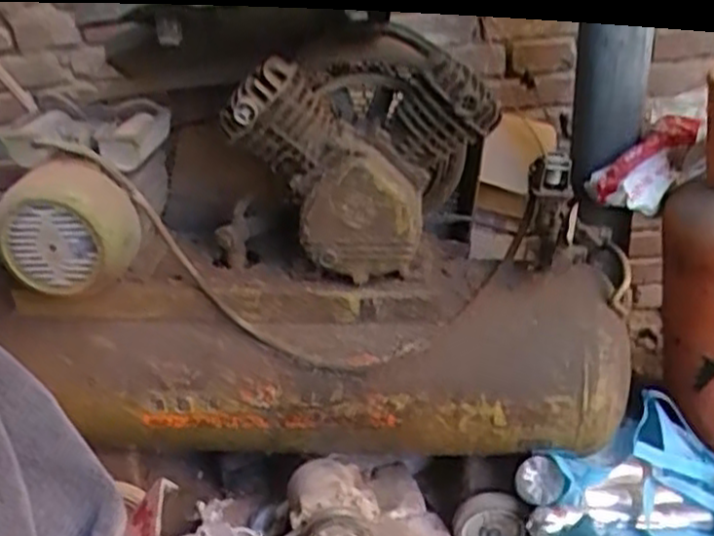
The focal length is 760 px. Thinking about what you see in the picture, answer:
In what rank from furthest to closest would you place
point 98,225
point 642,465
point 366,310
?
point 642,465 > point 366,310 > point 98,225

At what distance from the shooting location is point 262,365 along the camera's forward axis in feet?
3.299

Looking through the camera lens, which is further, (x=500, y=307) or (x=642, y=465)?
(x=642, y=465)

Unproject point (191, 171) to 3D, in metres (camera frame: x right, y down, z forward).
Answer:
(-0.254, -0.149, 1.174)

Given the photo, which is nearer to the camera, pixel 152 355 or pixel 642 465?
pixel 152 355

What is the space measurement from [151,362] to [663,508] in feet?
2.453

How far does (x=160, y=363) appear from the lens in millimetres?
1006

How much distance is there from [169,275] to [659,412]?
75.1 centimetres

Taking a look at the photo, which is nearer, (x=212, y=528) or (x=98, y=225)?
(x=98, y=225)

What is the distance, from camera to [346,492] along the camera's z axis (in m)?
1.074

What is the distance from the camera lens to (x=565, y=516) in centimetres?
105.2

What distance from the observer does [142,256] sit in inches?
39.15

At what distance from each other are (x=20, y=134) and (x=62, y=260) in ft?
0.570

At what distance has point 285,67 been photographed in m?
0.868

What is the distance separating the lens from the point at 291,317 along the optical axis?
996 mm

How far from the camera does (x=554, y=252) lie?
1006 mm

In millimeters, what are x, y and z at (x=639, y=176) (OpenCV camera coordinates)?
(406, -131, 1099)

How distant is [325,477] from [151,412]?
0.261 meters

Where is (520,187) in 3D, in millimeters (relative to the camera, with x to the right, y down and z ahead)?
(233, -114, 1086)

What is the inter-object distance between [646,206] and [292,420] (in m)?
0.620

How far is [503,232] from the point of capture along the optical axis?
4.010ft

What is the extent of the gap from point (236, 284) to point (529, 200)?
0.432m

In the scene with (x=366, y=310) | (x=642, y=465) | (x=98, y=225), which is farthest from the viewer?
(x=642, y=465)
